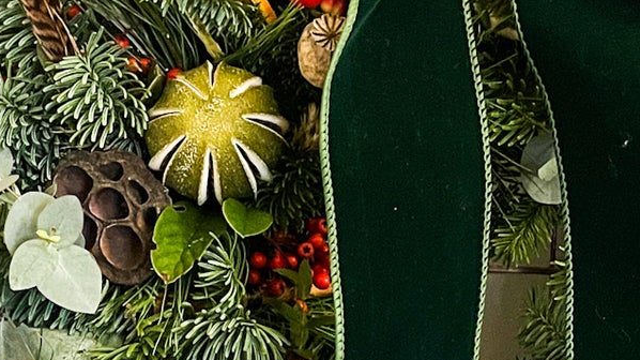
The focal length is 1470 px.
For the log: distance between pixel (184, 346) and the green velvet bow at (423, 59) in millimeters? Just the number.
139

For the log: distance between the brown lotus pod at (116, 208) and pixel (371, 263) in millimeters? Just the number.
103

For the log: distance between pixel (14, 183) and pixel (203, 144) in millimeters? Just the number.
74

